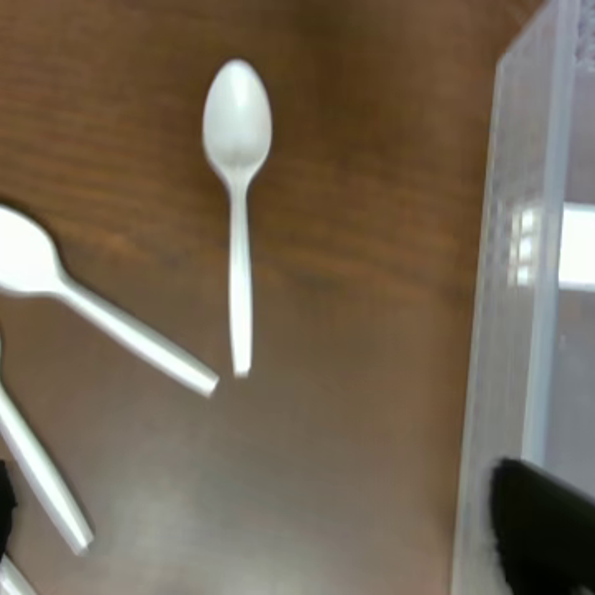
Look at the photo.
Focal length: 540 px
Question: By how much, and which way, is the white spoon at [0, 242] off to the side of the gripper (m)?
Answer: 0.132 m to the left

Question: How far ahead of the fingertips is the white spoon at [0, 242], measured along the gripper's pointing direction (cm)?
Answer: approximately 20.2 cm

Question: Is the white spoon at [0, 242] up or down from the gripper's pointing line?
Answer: down

